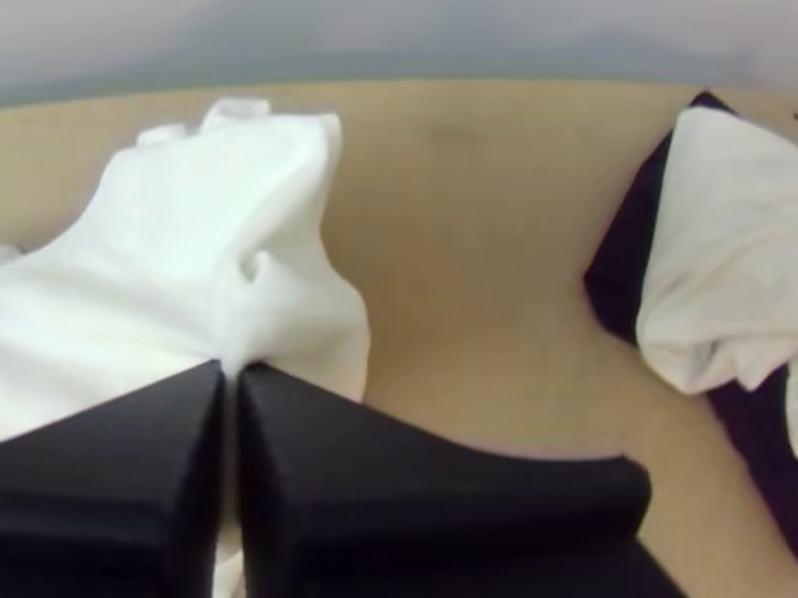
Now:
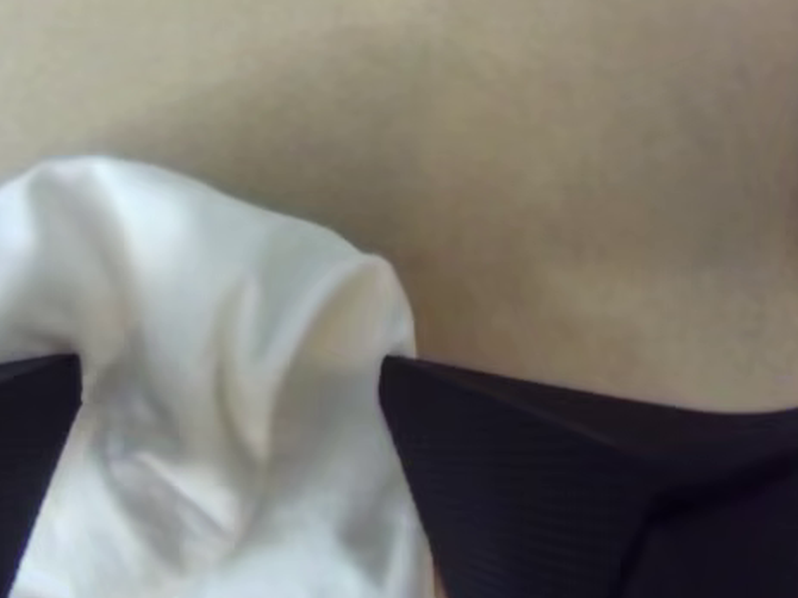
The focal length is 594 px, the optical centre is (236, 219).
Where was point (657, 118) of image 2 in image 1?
[469, 250]
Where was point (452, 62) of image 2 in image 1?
[350, 220]
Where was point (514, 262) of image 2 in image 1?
[379, 325]
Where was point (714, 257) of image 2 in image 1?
[505, 325]
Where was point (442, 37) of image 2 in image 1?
[346, 206]
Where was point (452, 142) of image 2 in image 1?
[347, 261]
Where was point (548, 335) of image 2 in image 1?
[400, 364]
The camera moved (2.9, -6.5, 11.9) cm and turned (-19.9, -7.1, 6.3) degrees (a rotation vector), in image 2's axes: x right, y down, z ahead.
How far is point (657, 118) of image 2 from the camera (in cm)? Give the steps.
Same point in image 1: (469, 250)
Lens distortion: too large to triangulate
Estimated depth ≈ 13.5 cm
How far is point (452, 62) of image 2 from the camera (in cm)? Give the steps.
Same point in image 1: (350, 220)
Lens distortion: too large to triangulate
Estimated depth ≈ 15.4 cm
